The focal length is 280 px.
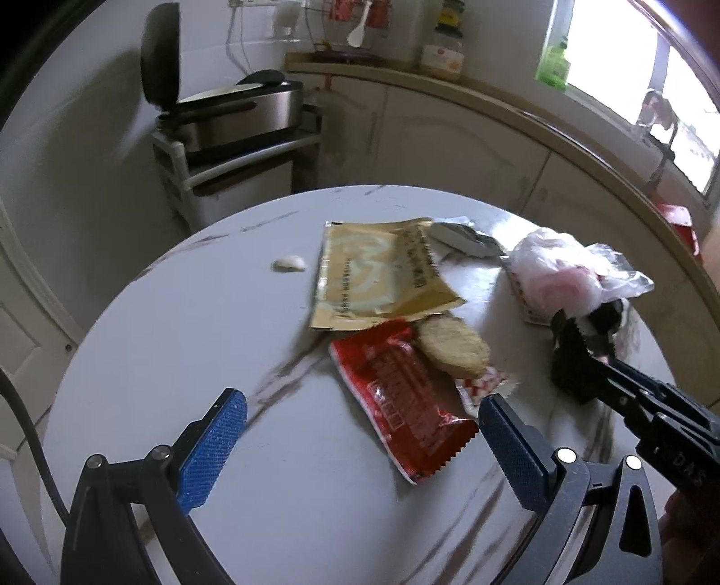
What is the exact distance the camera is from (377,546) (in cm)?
8.8

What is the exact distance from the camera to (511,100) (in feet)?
2.323

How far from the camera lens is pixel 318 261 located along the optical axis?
181 millimetres

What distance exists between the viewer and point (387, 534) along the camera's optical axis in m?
0.092

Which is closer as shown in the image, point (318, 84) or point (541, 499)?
point (541, 499)

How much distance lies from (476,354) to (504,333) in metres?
0.052

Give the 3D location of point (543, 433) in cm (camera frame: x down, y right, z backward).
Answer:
(6.3, 10.0, -12.4)

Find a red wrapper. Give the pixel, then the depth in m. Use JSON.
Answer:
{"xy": [405, 405], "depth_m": 0.123}

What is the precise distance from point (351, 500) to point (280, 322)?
9.6 centimetres

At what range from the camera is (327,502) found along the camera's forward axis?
0.099 meters

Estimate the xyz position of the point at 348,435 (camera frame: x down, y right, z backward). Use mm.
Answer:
(51, -5, -118)

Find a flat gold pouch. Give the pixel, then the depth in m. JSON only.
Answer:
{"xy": [374, 270], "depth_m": 0.169}

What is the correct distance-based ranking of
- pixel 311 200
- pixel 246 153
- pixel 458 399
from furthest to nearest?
pixel 246 153 > pixel 311 200 > pixel 458 399

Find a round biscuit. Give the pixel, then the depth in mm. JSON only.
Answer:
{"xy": [455, 347], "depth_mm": 128}

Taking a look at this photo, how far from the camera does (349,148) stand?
0.716 meters

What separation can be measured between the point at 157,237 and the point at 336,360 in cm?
88.0

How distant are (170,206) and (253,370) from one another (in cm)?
75.1

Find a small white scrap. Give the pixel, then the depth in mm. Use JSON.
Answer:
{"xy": [290, 264], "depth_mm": 177}

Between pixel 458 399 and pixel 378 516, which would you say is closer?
pixel 378 516

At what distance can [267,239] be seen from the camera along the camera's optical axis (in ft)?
0.625

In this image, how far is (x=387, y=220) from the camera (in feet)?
0.713

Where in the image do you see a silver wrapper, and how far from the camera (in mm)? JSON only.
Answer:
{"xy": [464, 239], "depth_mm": 200}
